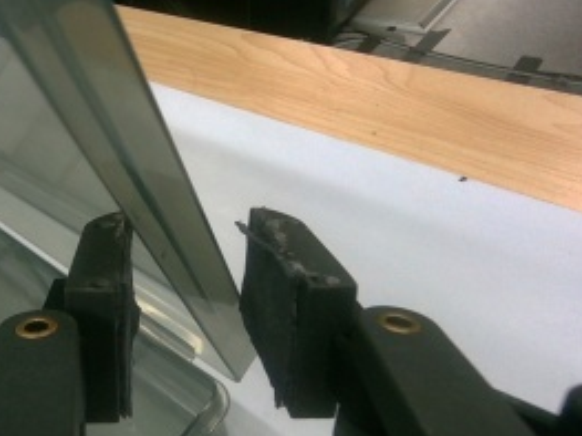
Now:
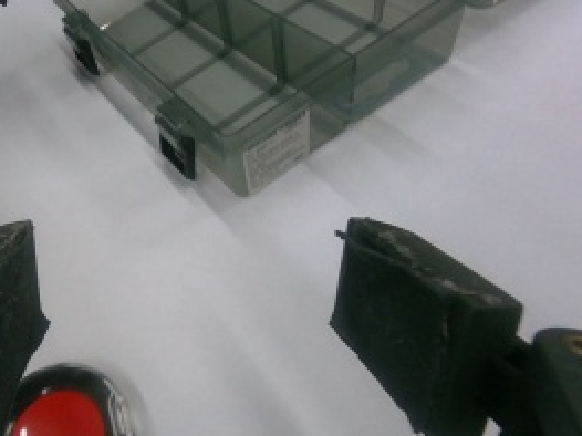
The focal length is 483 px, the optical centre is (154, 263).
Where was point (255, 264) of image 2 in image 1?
out of view
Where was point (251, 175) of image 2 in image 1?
out of view
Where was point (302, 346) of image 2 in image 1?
out of view
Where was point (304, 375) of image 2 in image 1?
out of view
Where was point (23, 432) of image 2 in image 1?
out of view
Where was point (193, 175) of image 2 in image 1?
out of view
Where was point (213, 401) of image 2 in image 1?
out of view
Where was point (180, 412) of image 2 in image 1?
out of view
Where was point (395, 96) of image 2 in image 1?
out of view
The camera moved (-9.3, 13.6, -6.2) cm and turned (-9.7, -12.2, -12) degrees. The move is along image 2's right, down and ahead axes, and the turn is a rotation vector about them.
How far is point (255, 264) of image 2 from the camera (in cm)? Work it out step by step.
Match in image 1: out of view, so can't triangulate
Depth by eye ~ 20.2 cm
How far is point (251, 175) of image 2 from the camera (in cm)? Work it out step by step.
Match in image 1: out of view, so can't triangulate
Depth by eye ~ 21.1 cm
